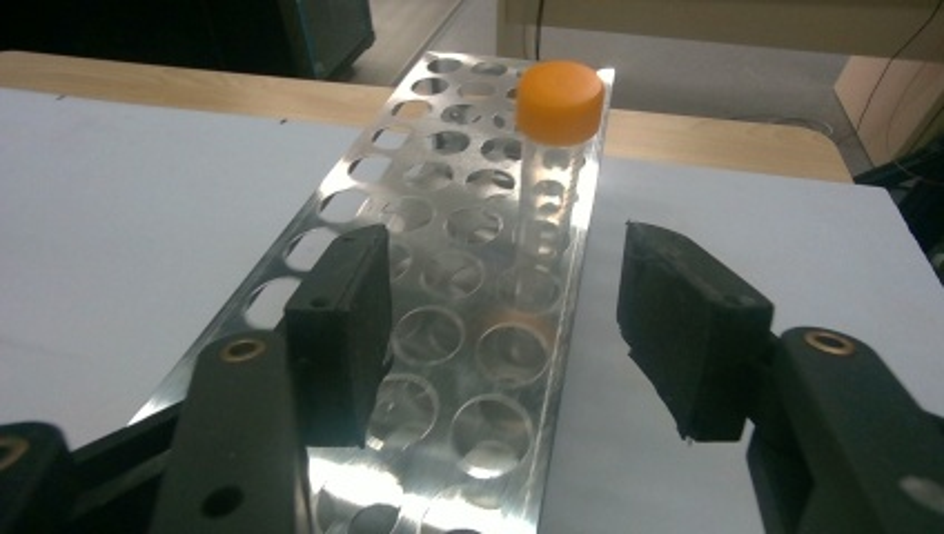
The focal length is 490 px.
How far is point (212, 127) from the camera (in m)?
0.35
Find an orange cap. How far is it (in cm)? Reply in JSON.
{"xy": [559, 85], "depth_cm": 11.5}
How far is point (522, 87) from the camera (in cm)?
11.6
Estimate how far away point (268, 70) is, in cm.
140.0
